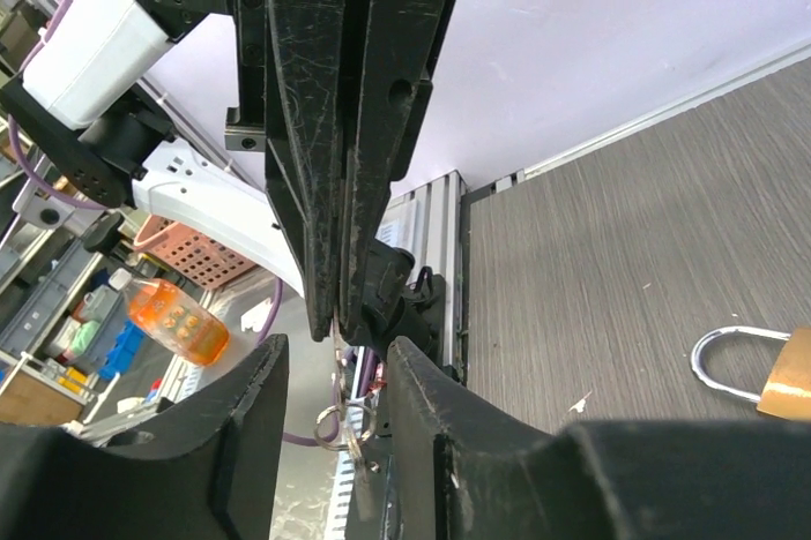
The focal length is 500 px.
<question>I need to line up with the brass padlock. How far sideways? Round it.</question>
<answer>Right by 27 cm.</answer>
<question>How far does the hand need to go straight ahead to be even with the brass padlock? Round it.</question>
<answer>6 cm.</answer>
